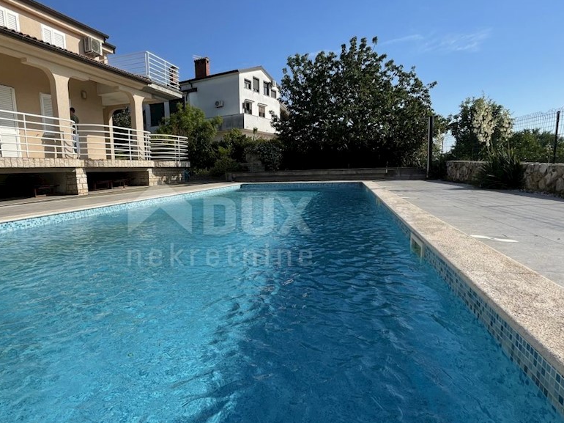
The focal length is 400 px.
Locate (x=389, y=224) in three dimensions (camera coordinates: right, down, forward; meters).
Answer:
(1.99, 0.26, 8.05)

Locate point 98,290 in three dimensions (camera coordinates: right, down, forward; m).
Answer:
(-2.08, 0.90, 4.19)

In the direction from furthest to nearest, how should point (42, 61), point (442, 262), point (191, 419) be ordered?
point (42, 61)
point (442, 262)
point (191, 419)

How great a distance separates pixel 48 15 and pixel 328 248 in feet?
49.7

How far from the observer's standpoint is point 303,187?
56.4 ft

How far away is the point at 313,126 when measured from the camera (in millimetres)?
21857

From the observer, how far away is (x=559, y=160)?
11.7 meters

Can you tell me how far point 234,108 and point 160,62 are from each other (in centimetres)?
1218

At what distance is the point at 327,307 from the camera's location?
386 centimetres

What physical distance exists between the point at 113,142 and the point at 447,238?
45.3 feet

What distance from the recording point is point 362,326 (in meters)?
3.45

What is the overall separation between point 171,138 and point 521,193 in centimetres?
1545

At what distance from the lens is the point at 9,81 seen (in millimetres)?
11899

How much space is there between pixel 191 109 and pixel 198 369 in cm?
2170

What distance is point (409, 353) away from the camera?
3009mm

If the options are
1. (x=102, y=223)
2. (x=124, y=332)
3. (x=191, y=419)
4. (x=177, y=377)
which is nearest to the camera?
(x=191, y=419)

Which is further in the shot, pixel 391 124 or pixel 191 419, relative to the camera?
pixel 391 124

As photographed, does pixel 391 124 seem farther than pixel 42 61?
Yes

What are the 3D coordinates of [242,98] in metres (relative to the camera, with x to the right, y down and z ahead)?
(-3.22, -8.55, 30.23)

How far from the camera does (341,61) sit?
21.6m

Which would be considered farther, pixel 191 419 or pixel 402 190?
pixel 402 190

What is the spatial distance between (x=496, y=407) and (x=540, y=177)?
1036 centimetres

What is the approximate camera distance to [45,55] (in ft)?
37.6
